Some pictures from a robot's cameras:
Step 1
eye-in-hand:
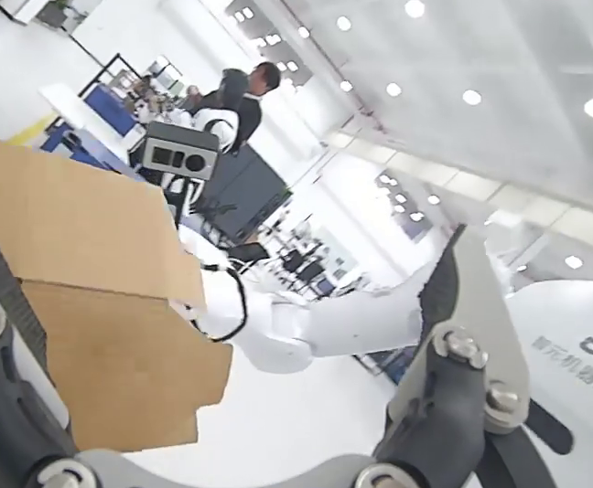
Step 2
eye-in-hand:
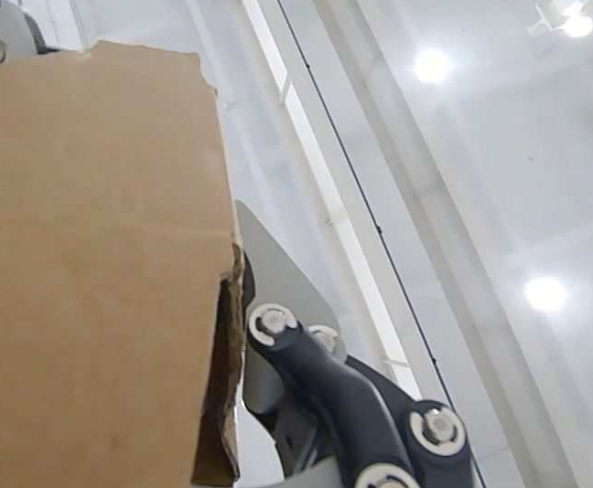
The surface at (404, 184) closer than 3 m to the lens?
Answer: No.
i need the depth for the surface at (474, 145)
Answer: About 6.342 m.
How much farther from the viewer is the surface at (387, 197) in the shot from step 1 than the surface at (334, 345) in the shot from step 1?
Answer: About 8.843 m.
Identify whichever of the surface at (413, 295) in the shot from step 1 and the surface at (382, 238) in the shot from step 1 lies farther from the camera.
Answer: The surface at (382, 238) in the shot from step 1.
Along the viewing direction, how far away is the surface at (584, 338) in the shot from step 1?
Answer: About 0.416 m.
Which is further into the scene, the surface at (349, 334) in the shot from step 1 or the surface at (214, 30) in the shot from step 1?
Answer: The surface at (214, 30) in the shot from step 1.
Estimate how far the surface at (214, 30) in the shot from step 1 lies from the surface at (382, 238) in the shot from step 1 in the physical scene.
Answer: About 5.620 m.
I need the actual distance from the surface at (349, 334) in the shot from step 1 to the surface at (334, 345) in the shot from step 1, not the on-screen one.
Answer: About 0.034 m.
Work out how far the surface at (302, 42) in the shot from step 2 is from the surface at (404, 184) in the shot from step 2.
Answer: About 2.658 m.
